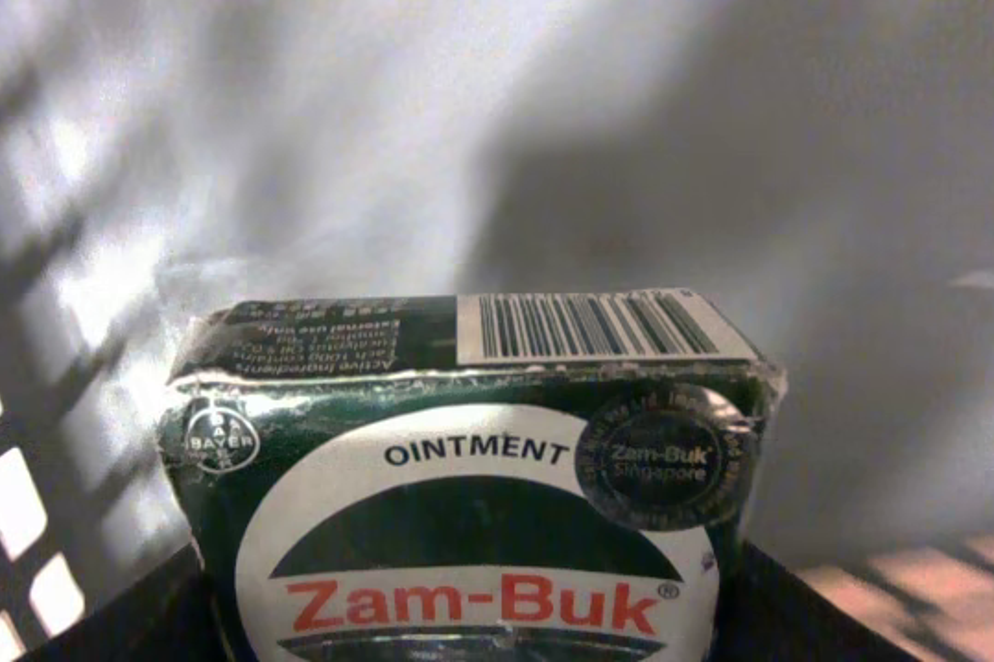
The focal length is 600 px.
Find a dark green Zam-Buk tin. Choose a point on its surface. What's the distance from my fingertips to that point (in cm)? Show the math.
Where the fingertips would meet: pixel (450, 543), depth ≈ 9.5 cm
Dark green Zam-Buk tin: pixel (463, 461), depth ≈ 6.1 cm
Forward = object depth − fingertip depth = 6.1 − 9.5 = -3.4 cm
Right of the fingertips ≈ 0.2 cm
Down from the fingertips ≈ -2.0 cm
Total distance = √(forward² + right² + down²) = √((-3.4)² + 0.2² + (-2.0)²) = 3.9 cm
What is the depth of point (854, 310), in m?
0.176
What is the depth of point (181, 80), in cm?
14.5
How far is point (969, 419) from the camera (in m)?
0.191
